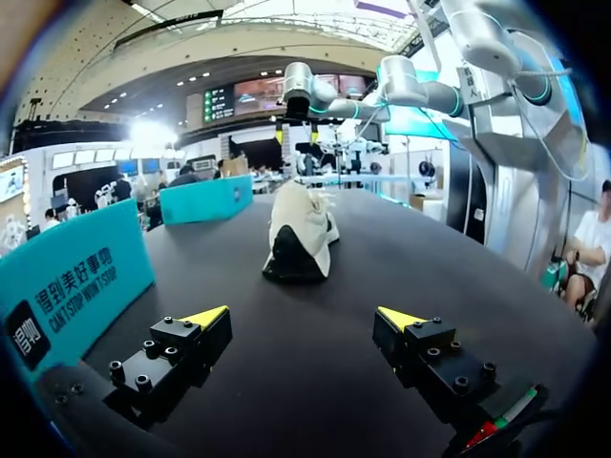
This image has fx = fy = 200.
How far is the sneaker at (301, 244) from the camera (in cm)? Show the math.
Real size ≈ 11.4 cm
Edge pixels: (296, 281), (310, 194)
Size in pixels = √((310 - 296)² + (281 - 194)²) = 88 px
Distance = focal length × real size / size in pixels = 200 × 11.4 / 88 = 25.9 cm
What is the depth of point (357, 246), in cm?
37.1
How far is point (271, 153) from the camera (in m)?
5.654
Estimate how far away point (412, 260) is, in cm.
29.5
